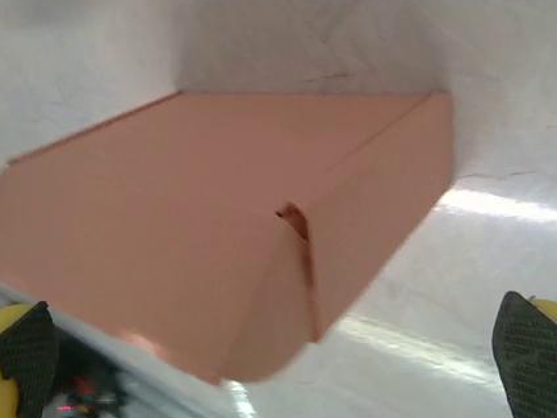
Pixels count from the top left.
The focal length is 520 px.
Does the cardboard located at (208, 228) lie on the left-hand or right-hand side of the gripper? left
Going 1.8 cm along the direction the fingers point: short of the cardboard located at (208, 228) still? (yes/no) yes
